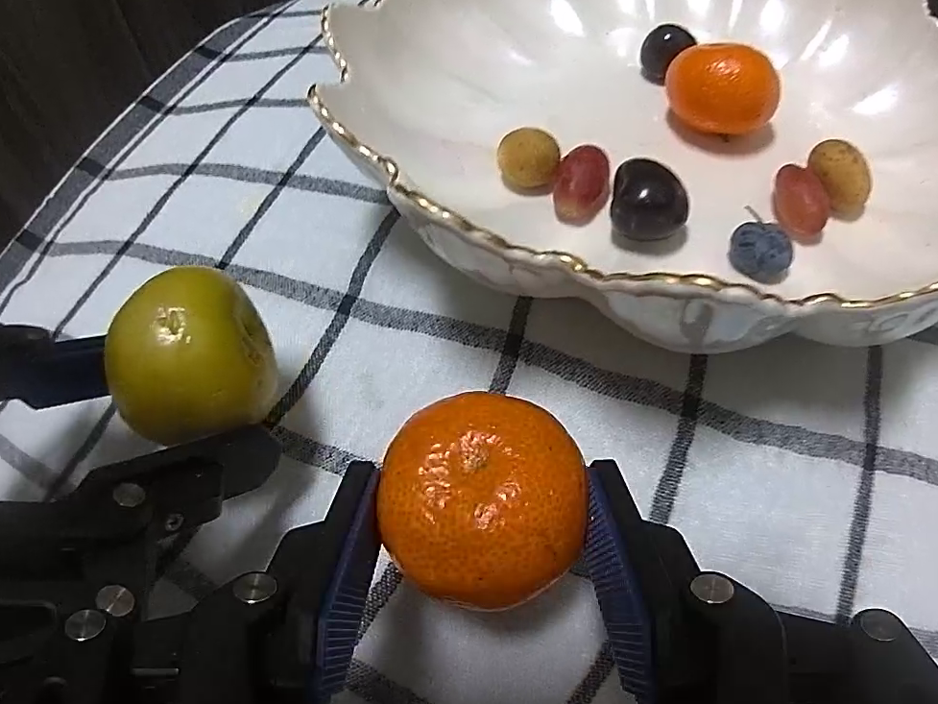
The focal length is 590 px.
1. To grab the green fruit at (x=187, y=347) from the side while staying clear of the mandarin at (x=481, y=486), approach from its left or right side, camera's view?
Left
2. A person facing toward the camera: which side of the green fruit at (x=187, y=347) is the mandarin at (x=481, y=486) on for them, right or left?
Left
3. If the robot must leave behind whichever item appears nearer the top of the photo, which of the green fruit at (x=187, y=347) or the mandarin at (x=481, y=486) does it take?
The mandarin
